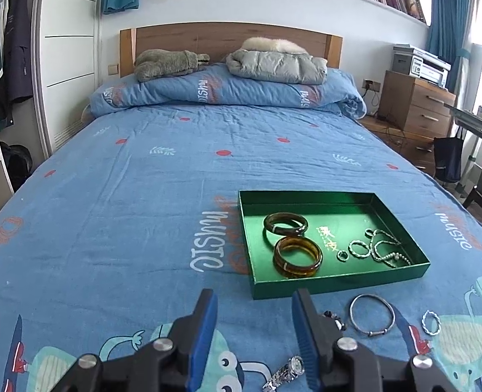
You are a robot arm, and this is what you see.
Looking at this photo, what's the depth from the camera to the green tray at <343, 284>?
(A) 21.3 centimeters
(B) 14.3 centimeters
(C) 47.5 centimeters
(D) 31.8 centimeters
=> D
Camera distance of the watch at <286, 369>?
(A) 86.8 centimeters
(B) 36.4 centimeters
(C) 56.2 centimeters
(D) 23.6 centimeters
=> D
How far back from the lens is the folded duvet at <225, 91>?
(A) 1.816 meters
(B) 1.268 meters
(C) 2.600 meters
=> B
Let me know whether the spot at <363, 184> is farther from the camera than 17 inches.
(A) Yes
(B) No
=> A
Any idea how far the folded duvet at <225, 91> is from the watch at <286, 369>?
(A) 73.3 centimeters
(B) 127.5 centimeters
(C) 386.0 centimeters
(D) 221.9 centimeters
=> B
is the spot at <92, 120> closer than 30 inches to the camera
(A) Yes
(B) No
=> B
